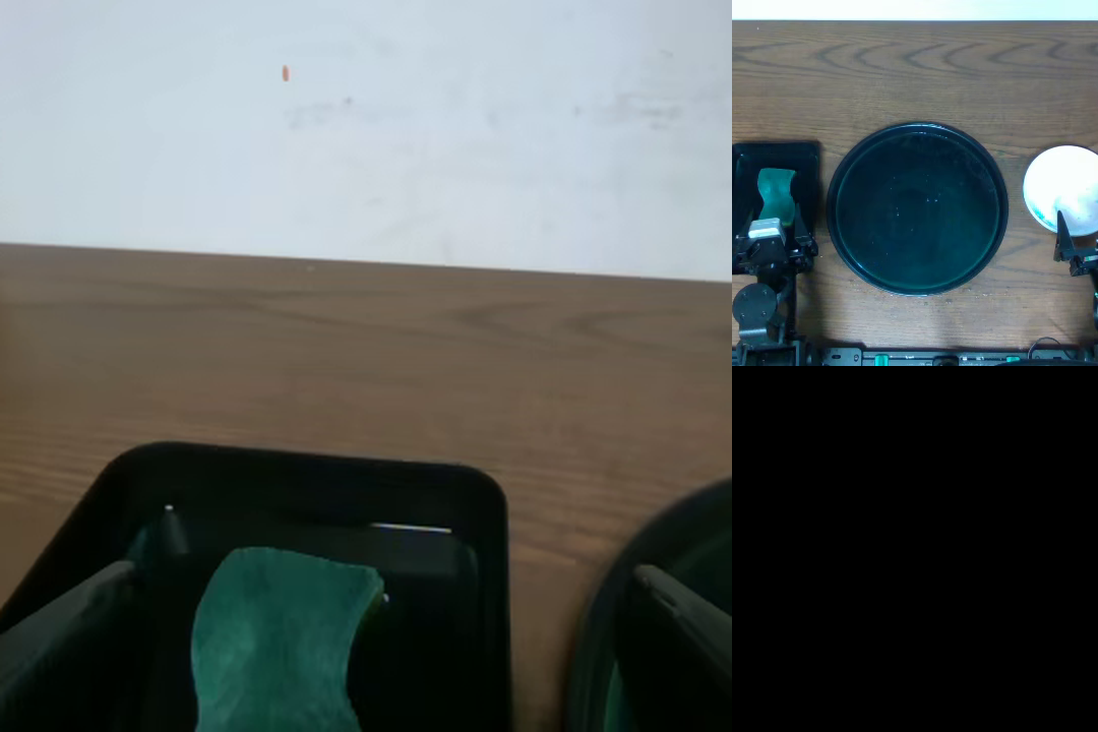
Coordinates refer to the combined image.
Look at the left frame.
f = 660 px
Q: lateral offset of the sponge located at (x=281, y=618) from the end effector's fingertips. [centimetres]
Best guess: 3.8 cm to the left.

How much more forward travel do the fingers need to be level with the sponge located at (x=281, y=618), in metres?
The sponge located at (x=281, y=618): 0.110 m.

